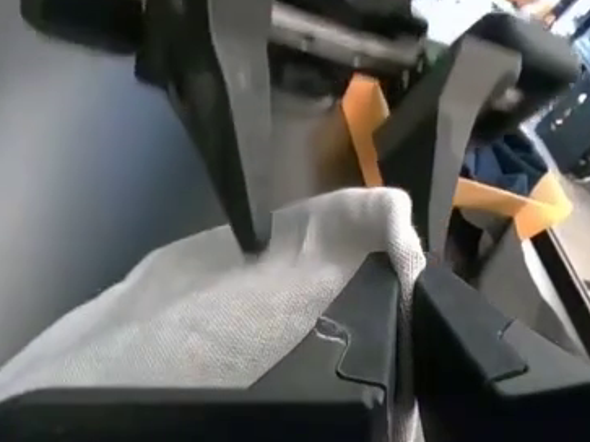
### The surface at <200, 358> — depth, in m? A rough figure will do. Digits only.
0.12

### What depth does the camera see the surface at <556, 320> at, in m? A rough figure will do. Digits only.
0.49

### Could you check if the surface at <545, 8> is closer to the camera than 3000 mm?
no

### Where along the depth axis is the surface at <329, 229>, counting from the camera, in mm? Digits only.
130

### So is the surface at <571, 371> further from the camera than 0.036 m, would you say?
yes

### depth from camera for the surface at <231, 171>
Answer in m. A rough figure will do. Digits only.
0.14

